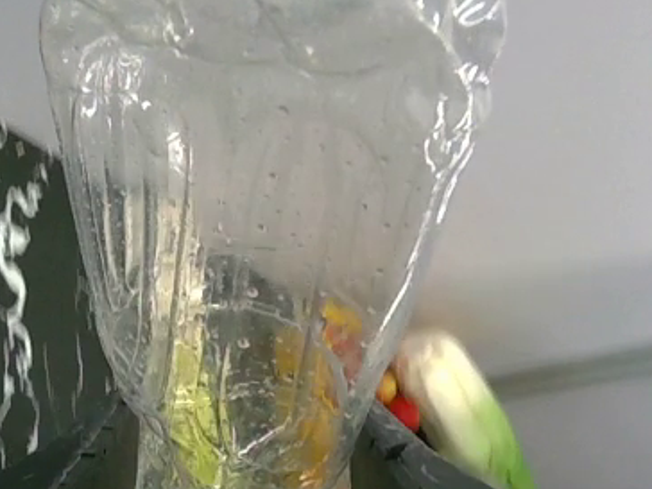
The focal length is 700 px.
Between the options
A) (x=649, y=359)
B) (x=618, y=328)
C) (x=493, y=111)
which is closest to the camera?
(x=493, y=111)

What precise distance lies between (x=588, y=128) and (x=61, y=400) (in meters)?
0.40

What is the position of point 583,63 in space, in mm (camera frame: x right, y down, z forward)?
(151, -106, 445)

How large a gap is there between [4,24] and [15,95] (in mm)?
62

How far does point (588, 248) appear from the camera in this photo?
0.68 meters

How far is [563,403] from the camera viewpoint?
3.283 ft

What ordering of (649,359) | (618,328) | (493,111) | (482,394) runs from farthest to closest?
(649,359) > (618,328) > (482,394) > (493,111)

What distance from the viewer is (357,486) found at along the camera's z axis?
12.4 cm

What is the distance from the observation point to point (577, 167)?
0.55 m

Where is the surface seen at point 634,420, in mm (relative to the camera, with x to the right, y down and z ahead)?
(407, 234, 948)

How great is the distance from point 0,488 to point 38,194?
414mm

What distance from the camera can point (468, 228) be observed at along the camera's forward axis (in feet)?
2.05

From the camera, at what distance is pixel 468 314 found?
0.82 meters

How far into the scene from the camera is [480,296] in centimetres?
76.9

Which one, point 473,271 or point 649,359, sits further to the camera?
point 649,359

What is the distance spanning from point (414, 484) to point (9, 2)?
36.7 cm

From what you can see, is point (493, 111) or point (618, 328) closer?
point (493, 111)

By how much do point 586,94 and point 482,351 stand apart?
53.2 cm

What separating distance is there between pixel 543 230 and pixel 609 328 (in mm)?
314

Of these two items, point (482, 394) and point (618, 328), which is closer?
point (482, 394)

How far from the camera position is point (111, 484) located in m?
0.11

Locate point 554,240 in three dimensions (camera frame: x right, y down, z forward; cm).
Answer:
(20.4, -0.2, 65.6)

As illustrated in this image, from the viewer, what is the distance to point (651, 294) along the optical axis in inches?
30.89
